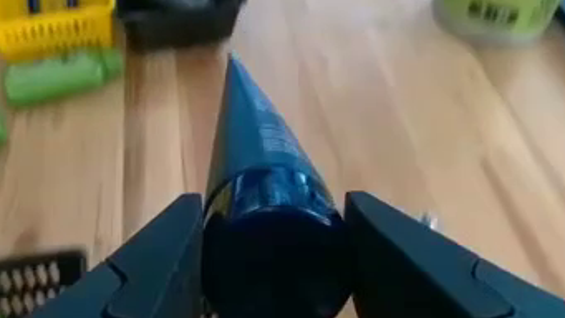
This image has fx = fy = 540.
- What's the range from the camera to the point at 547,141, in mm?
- 437 millimetres
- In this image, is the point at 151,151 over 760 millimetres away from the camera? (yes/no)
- no
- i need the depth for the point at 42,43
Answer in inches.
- 17 inches
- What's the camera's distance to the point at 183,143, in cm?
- 41 centimetres
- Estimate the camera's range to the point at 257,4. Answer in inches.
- 20 inches
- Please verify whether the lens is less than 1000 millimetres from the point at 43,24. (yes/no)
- yes
